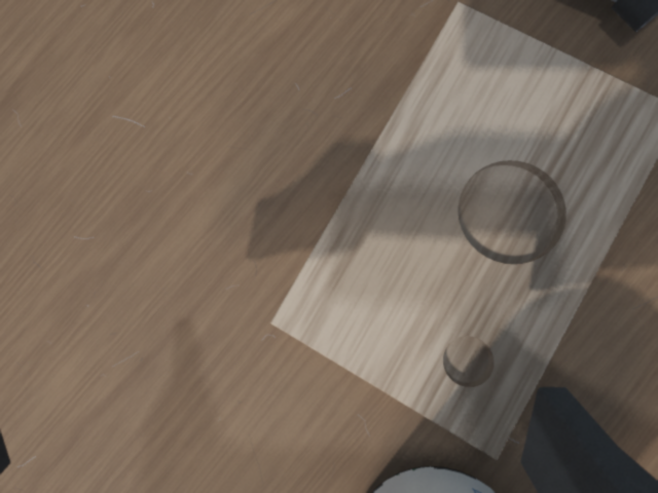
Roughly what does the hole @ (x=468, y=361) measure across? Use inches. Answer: 0.7
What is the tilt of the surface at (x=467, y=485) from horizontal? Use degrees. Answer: 90
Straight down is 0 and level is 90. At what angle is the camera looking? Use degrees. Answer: 7
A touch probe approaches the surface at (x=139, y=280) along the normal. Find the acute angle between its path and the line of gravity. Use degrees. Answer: 0
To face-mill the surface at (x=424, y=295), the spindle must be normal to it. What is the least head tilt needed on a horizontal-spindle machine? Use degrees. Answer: 90
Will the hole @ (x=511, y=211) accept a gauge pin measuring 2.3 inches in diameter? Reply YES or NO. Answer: NO
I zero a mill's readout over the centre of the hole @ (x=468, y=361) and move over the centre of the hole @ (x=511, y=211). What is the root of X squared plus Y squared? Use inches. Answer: 2.3
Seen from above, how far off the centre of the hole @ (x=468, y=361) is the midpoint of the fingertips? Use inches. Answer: 2.4
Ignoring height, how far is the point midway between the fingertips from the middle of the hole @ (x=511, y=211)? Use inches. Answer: 3.8
